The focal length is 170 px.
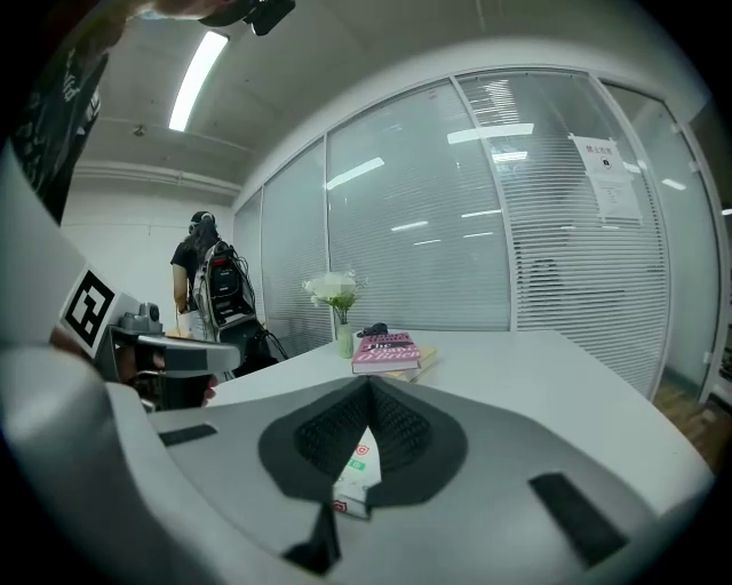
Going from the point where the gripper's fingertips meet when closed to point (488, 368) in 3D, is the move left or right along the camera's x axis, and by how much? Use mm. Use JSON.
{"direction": "right", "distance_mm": 343}

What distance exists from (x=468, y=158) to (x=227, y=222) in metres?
3.69

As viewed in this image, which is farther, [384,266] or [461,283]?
[384,266]

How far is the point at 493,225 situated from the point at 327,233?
107.1cm

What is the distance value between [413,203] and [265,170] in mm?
2248

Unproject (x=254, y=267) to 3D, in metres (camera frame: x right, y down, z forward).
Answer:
(-1.481, -0.312, 1.997)

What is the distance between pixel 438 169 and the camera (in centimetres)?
80.1

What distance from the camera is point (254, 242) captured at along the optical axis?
199.5cm

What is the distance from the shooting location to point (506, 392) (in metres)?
0.28

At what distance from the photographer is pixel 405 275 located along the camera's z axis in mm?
948

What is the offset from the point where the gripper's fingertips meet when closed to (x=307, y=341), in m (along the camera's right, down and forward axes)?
(-0.543, 0.390, 1.362)

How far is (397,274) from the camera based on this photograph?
0.97 meters

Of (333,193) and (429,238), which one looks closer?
(429,238)

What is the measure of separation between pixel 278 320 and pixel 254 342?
0.90 metres

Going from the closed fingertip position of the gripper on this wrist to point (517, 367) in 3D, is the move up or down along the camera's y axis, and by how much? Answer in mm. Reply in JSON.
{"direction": "down", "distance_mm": 156}

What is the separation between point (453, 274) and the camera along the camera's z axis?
813mm

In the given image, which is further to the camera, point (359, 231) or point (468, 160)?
point (359, 231)

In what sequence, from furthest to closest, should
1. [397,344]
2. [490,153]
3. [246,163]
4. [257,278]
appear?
[246,163], [257,278], [490,153], [397,344]

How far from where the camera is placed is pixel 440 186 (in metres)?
0.81

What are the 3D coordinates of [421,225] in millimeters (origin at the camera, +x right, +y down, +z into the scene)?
(288, -361, 883)

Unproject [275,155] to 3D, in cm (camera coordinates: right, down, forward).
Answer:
(-122.4, -178.5, 175.2)

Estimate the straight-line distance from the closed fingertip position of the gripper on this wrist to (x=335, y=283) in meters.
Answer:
0.43

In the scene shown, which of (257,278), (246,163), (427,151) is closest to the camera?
(427,151)

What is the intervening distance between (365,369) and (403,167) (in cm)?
110.1

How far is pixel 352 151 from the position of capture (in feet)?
3.60

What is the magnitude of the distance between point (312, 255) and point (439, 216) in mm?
987

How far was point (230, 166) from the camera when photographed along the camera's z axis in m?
2.34
